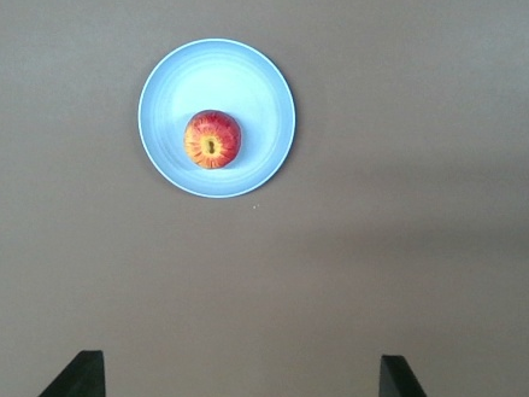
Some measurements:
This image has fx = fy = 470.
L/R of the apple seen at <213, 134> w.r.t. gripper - left
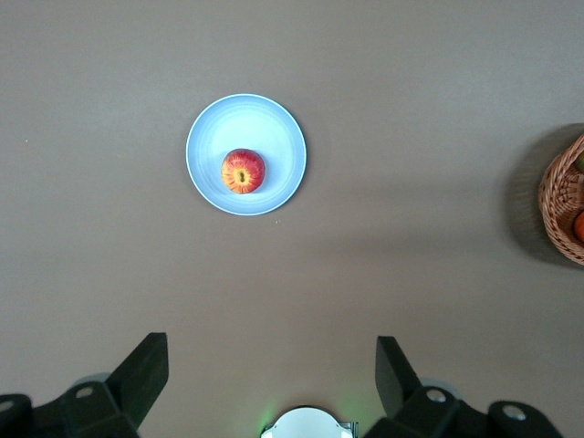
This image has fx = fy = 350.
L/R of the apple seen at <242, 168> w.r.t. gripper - left
